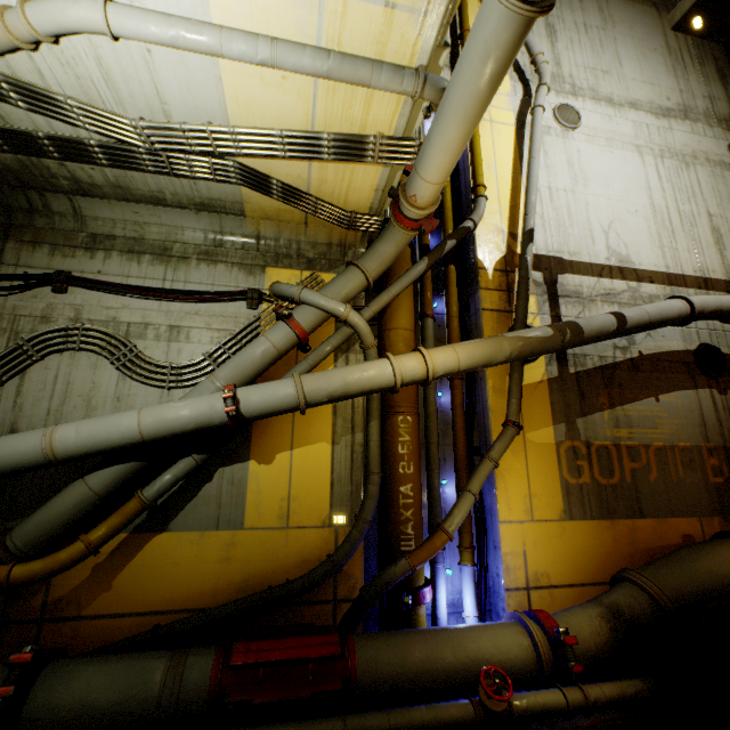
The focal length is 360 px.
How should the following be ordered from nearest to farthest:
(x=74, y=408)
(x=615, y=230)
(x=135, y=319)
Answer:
(x=74, y=408), (x=135, y=319), (x=615, y=230)

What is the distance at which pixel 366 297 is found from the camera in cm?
751

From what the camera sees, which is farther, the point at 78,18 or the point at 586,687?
the point at 586,687

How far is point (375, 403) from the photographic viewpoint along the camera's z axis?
6242 millimetres

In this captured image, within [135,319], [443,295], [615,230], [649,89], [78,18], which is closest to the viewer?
[78,18]

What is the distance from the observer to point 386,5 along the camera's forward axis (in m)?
3.46

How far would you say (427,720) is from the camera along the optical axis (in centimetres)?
399

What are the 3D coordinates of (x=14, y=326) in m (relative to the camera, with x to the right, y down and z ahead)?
(-5.46, -0.59, 5.68)

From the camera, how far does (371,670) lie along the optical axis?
14.3ft

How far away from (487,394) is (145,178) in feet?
22.4

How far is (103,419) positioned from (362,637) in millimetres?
4309

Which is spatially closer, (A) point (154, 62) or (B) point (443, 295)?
(A) point (154, 62)

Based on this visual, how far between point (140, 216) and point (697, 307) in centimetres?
1039

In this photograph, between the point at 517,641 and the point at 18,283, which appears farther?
the point at 18,283

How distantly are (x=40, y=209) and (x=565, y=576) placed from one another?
1094 cm

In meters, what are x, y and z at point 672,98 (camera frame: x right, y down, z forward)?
(8.89, -7.70, 10.55)

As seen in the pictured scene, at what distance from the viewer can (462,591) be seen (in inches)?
240

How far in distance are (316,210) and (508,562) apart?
683 centimetres

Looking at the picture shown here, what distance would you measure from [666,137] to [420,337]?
9499 mm

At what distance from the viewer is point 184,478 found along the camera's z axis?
5133 mm

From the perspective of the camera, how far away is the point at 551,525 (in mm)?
6590

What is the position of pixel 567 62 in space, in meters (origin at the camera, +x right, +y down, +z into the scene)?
(5.56, -8.32, 10.02)

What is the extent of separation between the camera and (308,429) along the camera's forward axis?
6.17m
